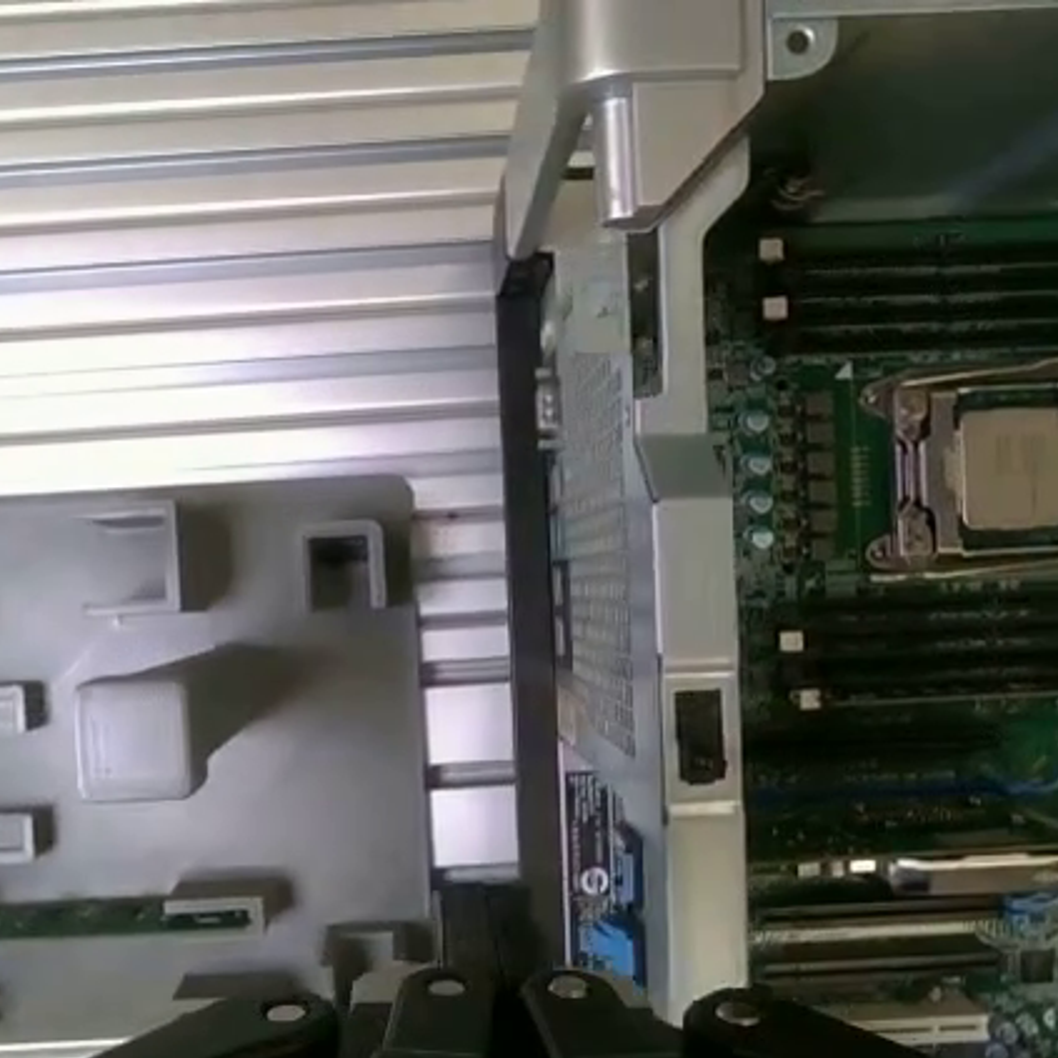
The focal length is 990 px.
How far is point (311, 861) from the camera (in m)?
0.371
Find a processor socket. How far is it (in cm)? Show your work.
Pixel: (1009, 451)
Opposite edges: (992, 367), (1006, 574)
Apparent span = √((1006 - 992)² + (574 - 367)²) = 207 px
Real span ≈ 7.5 cm
Depth = focal length · real span / apparent span = 990 · 7.5 / 207 = 35.9 cm
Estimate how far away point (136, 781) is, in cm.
23.1
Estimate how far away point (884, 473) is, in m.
0.353
